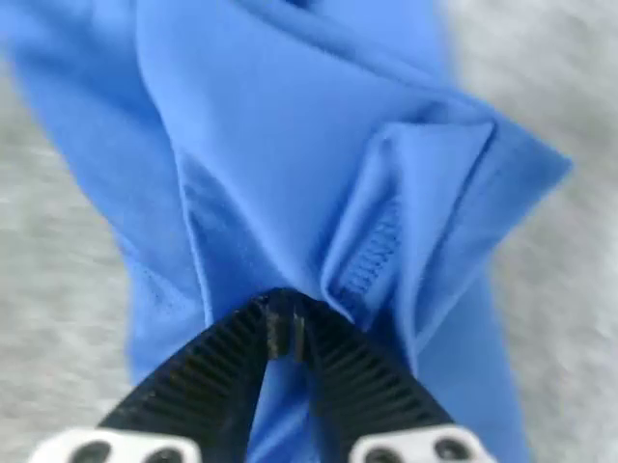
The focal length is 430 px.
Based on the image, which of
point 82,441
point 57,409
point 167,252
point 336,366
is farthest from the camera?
point 57,409

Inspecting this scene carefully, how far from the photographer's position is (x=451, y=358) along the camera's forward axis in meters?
0.132

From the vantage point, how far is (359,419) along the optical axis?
84mm

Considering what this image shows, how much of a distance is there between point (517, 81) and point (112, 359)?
140 millimetres

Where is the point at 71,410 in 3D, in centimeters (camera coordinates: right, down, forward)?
(-8.0, 5.8, 14.2)

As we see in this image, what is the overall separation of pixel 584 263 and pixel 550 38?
6.6 centimetres

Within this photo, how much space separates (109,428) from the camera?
0.251ft

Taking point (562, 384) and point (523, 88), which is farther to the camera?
point (562, 384)

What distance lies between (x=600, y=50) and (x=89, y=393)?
6.91 inches

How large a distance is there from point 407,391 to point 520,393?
0.252 ft

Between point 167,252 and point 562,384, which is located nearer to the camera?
point 167,252

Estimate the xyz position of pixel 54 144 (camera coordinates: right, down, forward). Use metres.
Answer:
(-0.067, -0.022, 0.110)

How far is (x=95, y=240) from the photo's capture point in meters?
0.121

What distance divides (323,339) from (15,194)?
0.089 m

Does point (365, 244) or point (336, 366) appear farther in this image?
point (365, 244)

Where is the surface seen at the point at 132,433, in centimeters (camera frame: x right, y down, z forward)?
(-3.2, 3.5, 7.6)

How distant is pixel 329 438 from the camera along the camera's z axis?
0.083m

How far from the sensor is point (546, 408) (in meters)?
0.150

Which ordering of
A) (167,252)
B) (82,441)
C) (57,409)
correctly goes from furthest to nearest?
(57,409), (167,252), (82,441)

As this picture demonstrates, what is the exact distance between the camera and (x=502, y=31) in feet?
0.349

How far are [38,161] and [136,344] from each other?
2.27 inches

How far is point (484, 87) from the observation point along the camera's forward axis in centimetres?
11.1

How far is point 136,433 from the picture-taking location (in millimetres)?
76
